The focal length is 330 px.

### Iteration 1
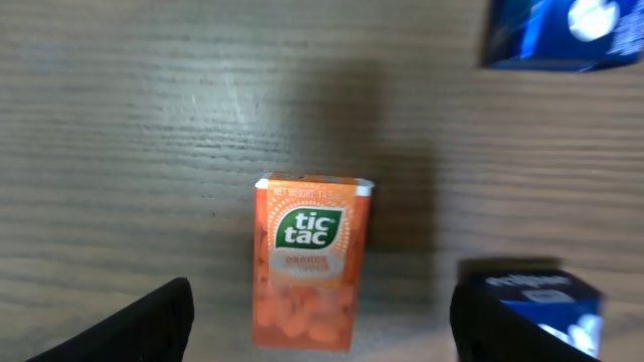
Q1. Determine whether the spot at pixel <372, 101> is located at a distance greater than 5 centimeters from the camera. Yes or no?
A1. Yes


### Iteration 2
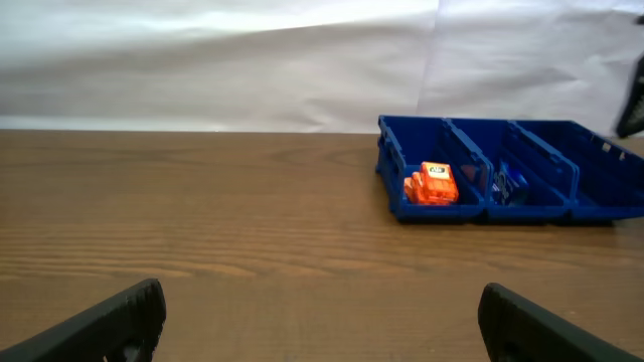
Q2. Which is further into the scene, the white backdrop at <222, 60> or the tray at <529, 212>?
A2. The white backdrop lies farther out.

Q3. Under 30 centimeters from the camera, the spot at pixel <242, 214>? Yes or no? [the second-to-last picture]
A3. Yes

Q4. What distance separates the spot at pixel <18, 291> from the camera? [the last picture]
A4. I'd estimate 29.8 centimeters.

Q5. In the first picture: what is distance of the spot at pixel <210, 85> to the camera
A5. Looks like 11.2 centimeters.

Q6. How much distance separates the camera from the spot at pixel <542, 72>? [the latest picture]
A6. It's 56.9 centimeters away.

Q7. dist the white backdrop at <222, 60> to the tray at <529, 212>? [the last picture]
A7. Straight line: 50.1 centimeters.

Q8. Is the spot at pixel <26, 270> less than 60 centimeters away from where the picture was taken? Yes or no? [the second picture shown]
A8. Yes

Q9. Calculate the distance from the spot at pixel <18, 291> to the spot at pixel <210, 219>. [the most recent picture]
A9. 18.4 centimeters or so.

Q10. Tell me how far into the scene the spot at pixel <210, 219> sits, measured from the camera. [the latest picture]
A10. I'd estimate 39.3 centimeters.

